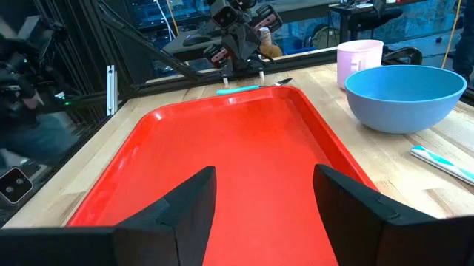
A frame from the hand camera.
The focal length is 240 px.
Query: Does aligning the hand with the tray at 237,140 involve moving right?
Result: Nope
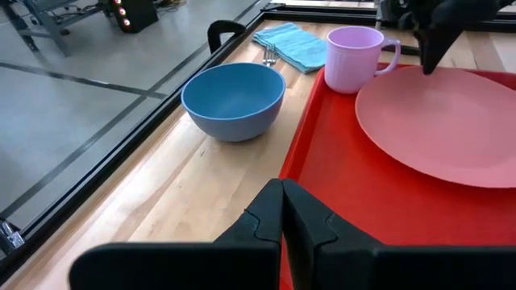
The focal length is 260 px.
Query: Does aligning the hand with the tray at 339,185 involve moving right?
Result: Yep
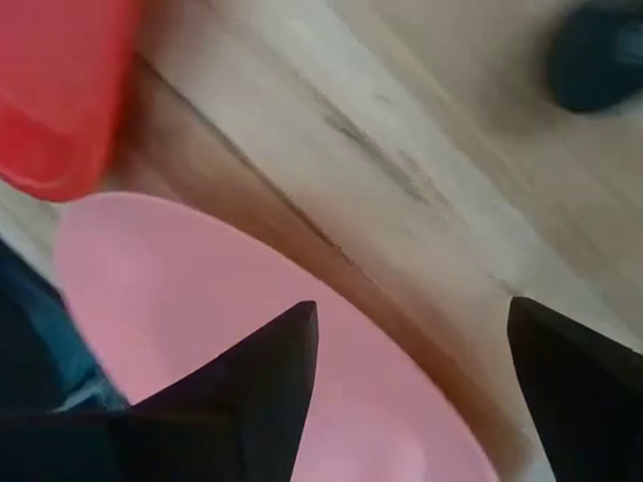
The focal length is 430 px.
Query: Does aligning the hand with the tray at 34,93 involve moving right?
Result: Nope
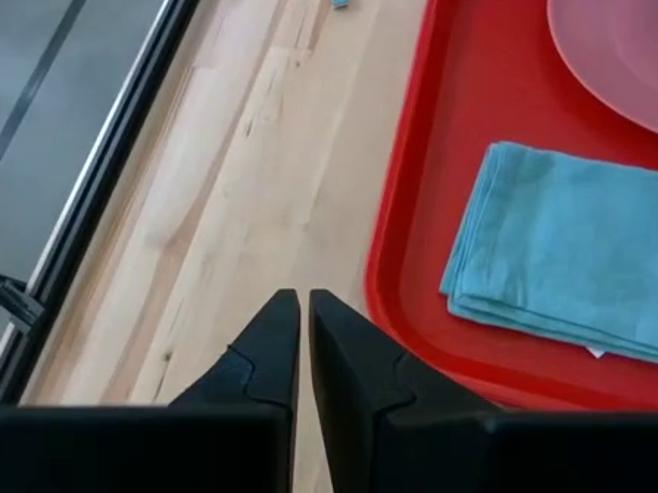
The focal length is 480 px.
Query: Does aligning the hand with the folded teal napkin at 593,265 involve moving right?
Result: Yep
